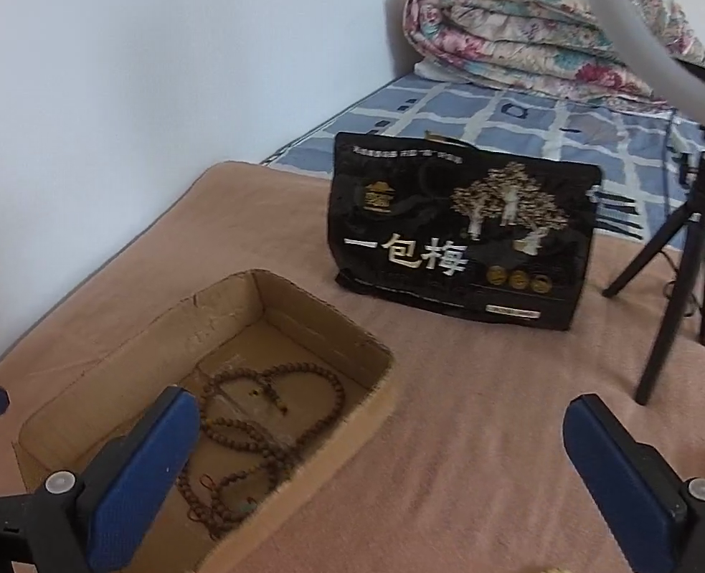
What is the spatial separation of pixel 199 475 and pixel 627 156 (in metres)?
0.818

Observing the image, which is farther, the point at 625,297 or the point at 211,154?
the point at 211,154

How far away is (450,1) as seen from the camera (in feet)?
2.813

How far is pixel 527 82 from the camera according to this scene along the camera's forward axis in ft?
3.003

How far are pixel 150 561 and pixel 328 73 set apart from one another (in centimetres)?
85.8

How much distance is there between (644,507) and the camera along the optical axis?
63 millimetres

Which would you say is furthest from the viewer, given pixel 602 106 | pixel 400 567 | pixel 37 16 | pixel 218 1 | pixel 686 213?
pixel 602 106

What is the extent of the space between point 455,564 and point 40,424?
311 mm

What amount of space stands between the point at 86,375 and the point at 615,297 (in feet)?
1.608

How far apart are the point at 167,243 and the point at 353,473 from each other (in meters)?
0.373

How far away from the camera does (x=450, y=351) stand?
37.0 centimetres

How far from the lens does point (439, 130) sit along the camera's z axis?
0.768 m

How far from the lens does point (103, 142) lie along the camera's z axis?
459 mm

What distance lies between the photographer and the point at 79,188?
1.477ft

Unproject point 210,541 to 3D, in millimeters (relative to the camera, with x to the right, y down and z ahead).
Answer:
(-97, 172, 250)

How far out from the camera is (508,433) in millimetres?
302

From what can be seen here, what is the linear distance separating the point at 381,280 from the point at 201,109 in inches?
15.38

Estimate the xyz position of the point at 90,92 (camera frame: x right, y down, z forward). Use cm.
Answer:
(-31.4, -22.3, 41.7)

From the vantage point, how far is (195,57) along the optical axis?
53.5cm

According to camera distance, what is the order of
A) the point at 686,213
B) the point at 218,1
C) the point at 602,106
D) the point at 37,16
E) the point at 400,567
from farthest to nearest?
the point at 602,106 → the point at 218,1 → the point at 37,16 → the point at 686,213 → the point at 400,567

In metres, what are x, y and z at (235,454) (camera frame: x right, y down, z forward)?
(-0.087, 0.125, 0.303)

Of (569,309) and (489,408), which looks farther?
(569,309)
